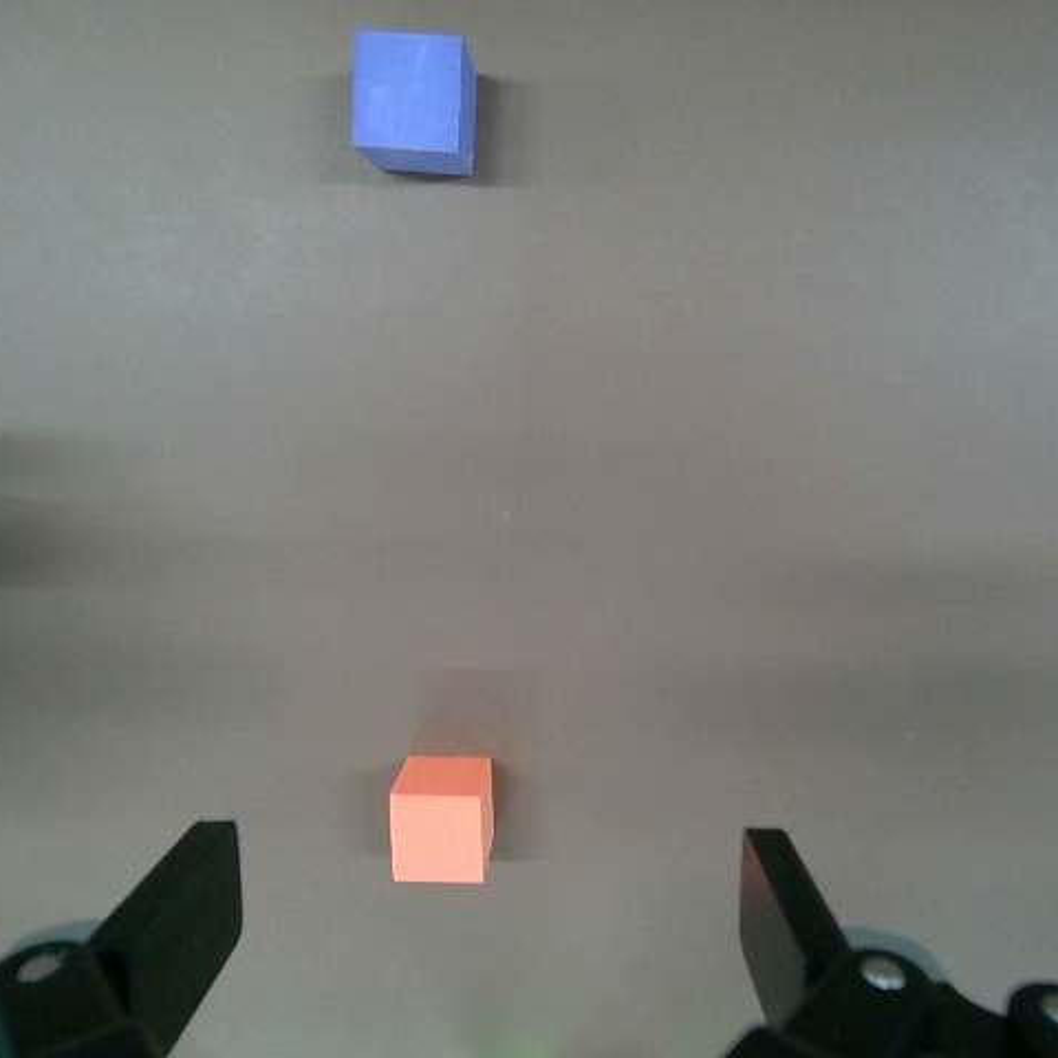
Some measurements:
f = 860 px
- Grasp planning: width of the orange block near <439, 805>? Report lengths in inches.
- My estimate is 2.6 inches.
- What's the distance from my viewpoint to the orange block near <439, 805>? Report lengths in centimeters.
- The camera is 55.5 centimeters from the orange block near <439, 805>.
